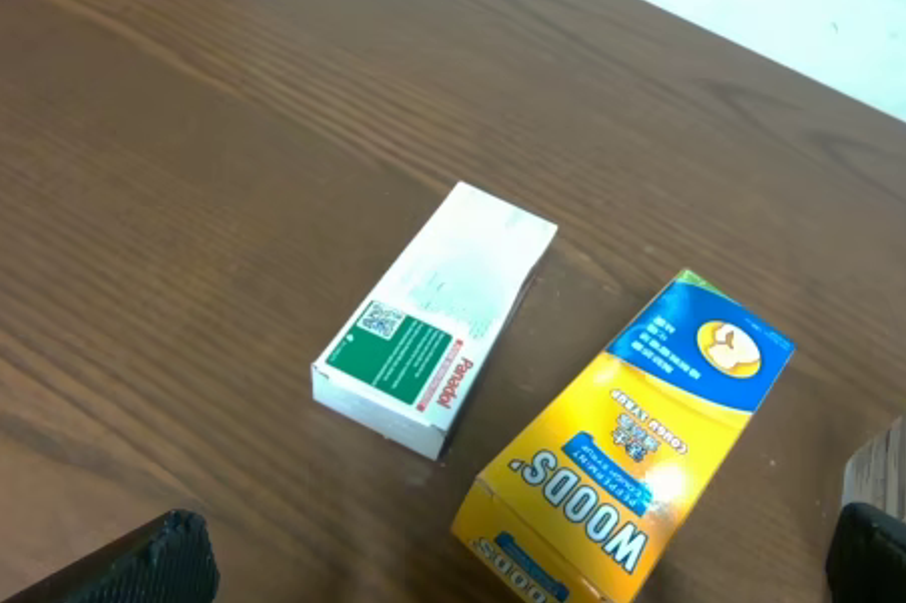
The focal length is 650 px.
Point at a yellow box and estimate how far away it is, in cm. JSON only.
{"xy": [584, 497], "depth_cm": 19.8}
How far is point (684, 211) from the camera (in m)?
0.374
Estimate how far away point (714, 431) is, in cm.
22.5
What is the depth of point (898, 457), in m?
0.237
